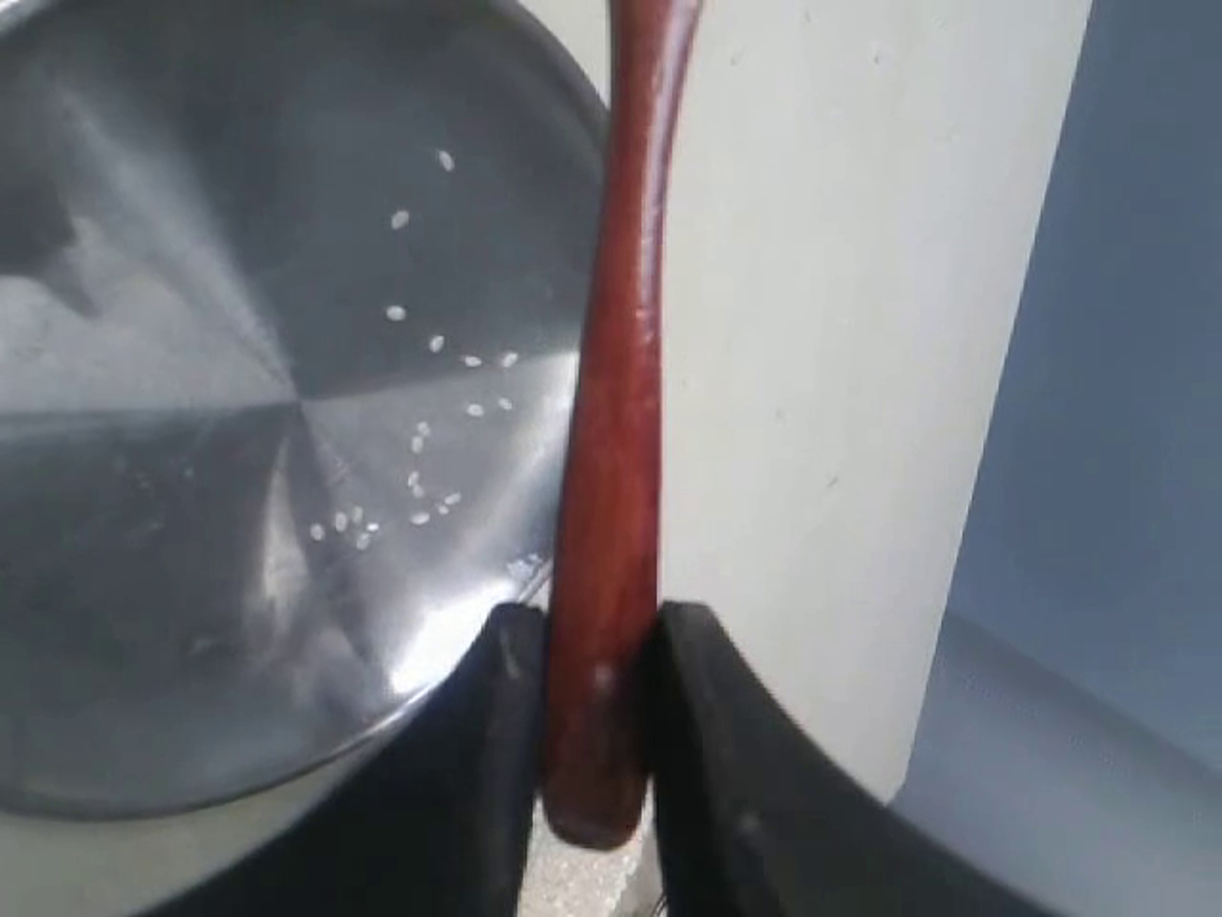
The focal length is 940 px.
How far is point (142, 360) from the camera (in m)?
0.192
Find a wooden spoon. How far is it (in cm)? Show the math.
Pixel: (604, 591)
Opposite edges: (574, 419), (660, 425)
Size in pixels = sqrt((660 - 574)^2 + (425 - 419)^2) = 86 px
Physical size: about 1.0 cm
Depth = focal length * physical size / size in pixels = 940 * 1.0 / 86 = 10.9 cm
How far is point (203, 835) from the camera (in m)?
0.256
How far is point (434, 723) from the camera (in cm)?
8.6
